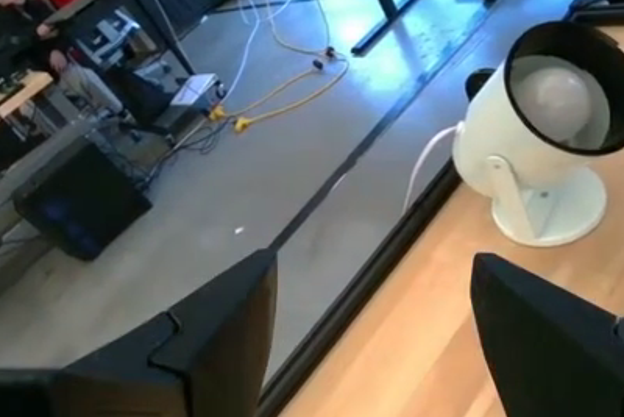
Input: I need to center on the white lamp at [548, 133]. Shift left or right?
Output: Right, judging by the image.
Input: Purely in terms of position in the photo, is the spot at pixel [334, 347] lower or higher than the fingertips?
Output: In the photo, the spot at pixel [334, 347] appears lower than the fingertips.
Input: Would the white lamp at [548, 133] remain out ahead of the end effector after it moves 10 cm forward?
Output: Yes.
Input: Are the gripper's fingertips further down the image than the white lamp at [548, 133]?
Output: Yes.
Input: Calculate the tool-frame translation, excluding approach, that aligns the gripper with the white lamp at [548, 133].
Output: Move 15.9 cm to the right and 3.9 cm down.
